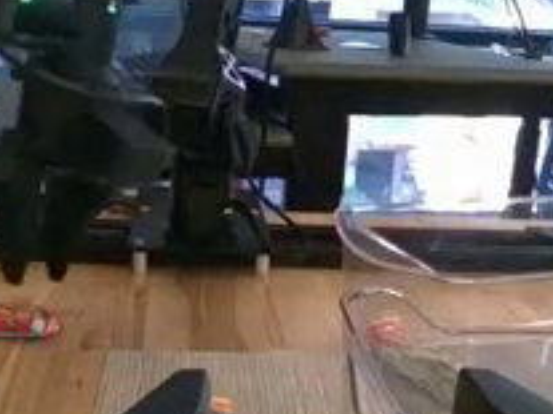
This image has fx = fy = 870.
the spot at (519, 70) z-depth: 1195 mm.
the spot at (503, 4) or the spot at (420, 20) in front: The spot at (420, 20).
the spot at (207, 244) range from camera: 763 mm.
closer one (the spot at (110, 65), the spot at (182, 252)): The spot at (110, 65).
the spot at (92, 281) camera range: 712 mm.
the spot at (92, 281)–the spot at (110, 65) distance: 211 mm.
